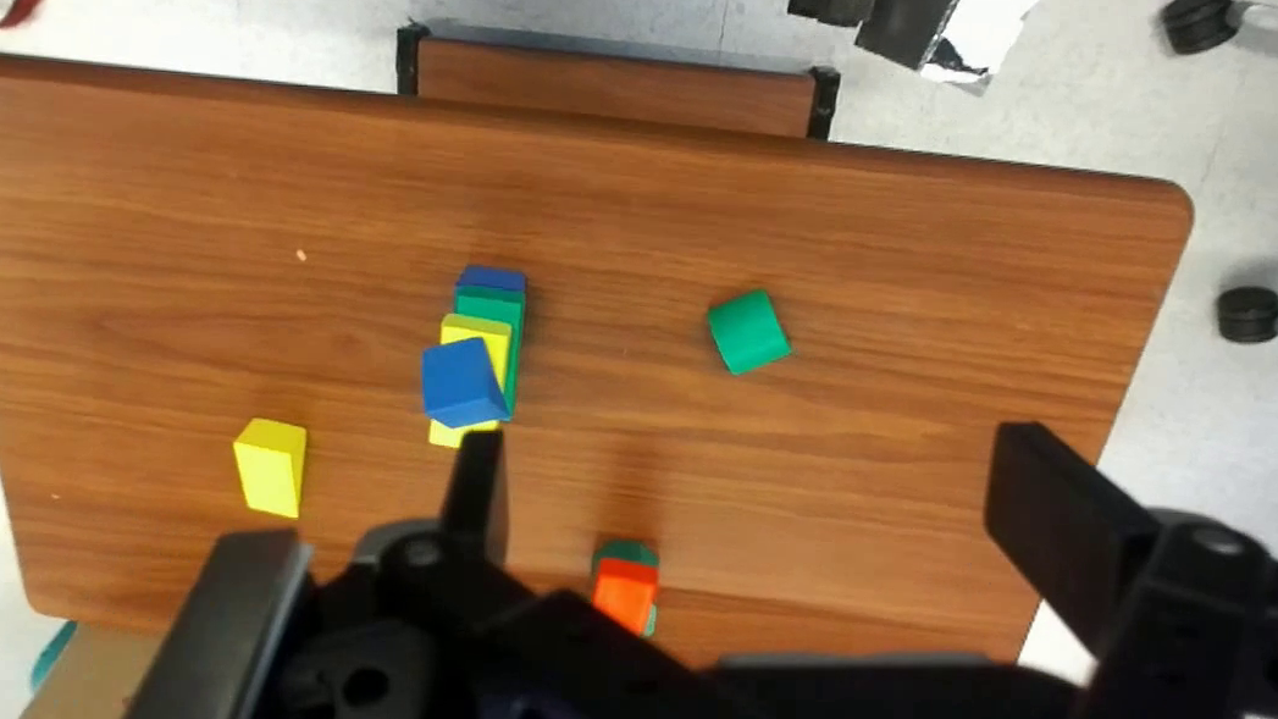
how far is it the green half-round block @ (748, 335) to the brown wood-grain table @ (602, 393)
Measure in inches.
Roughly 3.4 in.

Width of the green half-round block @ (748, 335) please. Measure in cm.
Roughly 3.1 cm.

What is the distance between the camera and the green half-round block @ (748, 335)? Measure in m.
Roughly 0.419 m.

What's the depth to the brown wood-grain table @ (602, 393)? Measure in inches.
Roughly 18.2 in.

